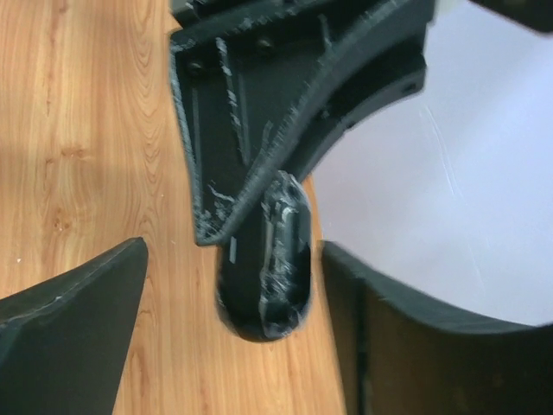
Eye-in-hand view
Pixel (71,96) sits 44 centimeters from the camera.
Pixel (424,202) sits 55 centimeters from the camera.
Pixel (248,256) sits 14 centimeters from the camera.
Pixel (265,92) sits 14 centimeters from the camera.
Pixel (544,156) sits 45 centimeters from the camera.
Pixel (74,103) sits 44 centimeters from the camera.
